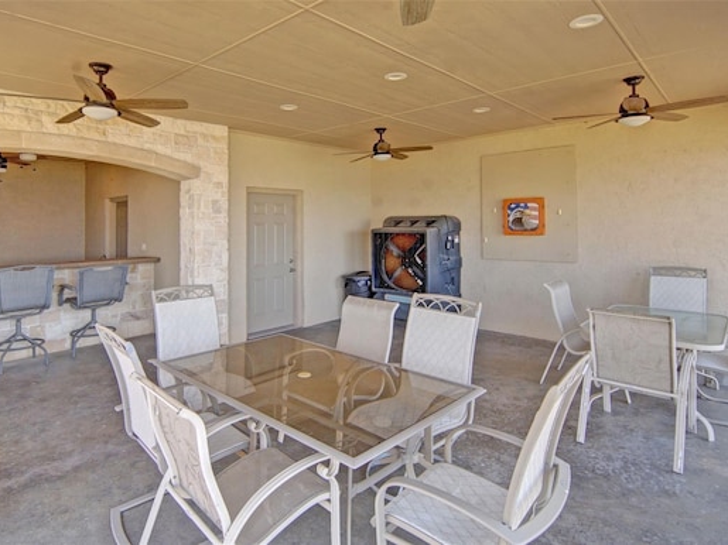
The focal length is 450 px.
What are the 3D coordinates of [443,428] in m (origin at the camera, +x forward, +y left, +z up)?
(2.44, -0.42, -0.83)

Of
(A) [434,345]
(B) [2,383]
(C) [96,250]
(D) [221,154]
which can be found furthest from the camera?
(C) [96,250]

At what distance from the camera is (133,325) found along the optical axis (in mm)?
5622

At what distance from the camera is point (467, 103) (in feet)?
14.5

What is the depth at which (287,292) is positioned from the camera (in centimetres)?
643

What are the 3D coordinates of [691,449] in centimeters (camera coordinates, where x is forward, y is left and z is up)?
(307, -211, -115)

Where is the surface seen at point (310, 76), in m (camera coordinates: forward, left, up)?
(3.54, 0.43, 1.54)

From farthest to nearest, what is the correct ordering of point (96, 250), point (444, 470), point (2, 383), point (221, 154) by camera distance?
point (96, 250) > point (221, 154) > point (2, 383) > point (444, 470)

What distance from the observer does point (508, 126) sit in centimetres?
551

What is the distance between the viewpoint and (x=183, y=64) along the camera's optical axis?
3.21 m

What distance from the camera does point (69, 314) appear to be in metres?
4.98

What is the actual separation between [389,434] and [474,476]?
15.8 inches

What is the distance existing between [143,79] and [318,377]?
9.15 feet

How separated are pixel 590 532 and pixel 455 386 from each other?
2.94 ft

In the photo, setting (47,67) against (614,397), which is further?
(614,397)

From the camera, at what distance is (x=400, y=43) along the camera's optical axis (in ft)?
9.57

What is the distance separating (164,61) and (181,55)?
18 centimetres

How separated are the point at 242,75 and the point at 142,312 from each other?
11.9 feet

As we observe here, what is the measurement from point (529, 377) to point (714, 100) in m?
2.71

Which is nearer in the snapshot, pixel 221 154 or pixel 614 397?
pixel 614 397

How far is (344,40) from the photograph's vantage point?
2.86 m

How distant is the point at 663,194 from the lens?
496 centimetres
